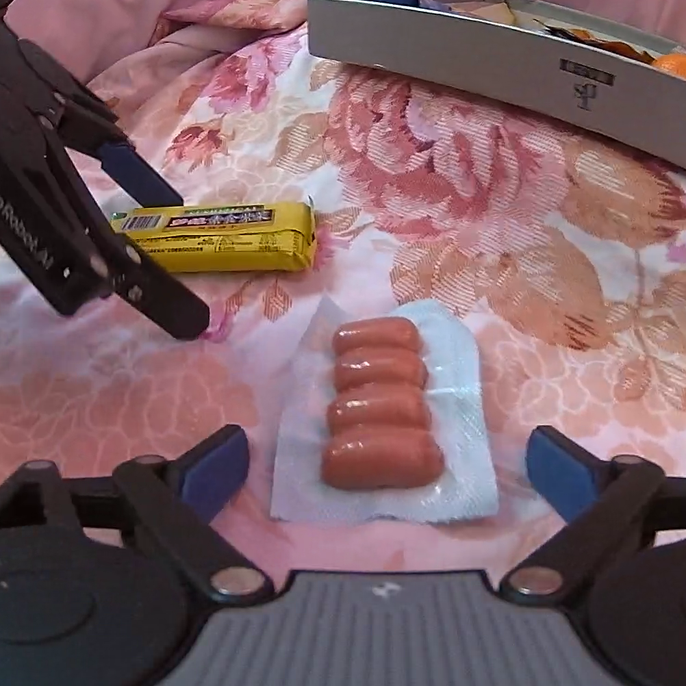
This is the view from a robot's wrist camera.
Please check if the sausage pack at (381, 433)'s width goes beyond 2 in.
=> yes
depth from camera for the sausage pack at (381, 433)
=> Maybe 5.6 in.
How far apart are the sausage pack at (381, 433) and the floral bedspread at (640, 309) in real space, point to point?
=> Around 4.9 in.
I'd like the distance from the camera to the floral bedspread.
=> Around 7.6 in.
